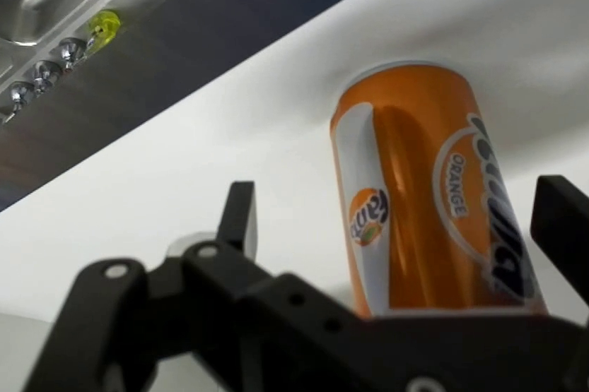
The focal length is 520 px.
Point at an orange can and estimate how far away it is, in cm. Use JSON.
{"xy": [435, 246], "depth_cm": 14.7}
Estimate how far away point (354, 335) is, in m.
0.084
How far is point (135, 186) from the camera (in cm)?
24.7
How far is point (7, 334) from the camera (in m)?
0.405
